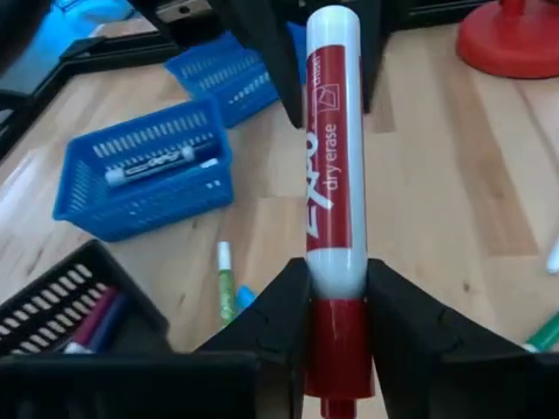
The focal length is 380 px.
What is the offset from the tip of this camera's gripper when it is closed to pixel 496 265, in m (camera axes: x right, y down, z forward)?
(0.139, 0.020, 0.152)

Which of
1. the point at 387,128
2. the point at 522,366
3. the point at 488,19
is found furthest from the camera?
the point at 488,19

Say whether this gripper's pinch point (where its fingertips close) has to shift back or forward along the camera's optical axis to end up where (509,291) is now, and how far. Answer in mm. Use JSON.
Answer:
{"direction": "forward", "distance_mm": 138}

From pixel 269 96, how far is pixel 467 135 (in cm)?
22.1

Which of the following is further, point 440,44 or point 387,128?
point 440,44

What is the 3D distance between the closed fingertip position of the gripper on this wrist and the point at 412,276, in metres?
0.18

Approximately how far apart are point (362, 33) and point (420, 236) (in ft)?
0.60

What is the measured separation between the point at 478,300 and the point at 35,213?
0.43 m

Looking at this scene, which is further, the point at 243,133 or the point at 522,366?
the point at 243,133

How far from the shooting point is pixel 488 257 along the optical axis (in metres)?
0.27

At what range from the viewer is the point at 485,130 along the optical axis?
35.0 centimetres

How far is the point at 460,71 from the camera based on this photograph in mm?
420

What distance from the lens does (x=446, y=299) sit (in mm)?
253

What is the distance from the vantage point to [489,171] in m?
0.32

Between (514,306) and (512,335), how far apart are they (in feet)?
0.07

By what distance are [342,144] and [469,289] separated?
20.3 cm

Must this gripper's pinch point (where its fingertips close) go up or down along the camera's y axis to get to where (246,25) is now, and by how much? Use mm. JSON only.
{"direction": "up", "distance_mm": 102}

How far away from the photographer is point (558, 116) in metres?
0.34

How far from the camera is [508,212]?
28.6 centimetres

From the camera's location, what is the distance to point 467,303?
248 mm

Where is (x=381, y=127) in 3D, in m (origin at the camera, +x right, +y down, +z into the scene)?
(0.106, -0.085, 0.386)

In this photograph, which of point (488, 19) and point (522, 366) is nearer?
point (522, 366)

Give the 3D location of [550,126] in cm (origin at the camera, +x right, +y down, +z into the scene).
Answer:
(25.4, -7.8, 33.5)

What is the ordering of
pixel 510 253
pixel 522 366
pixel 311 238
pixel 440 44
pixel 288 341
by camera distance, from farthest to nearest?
pixel 440 44, pixel 510 253, pixel 311 238, pixel 288 341, pixel 522 366

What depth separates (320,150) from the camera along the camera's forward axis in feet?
0.34

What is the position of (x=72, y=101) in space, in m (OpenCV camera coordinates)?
(-0.301, -0.157, 0.569)

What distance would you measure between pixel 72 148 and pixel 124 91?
211 millimetres
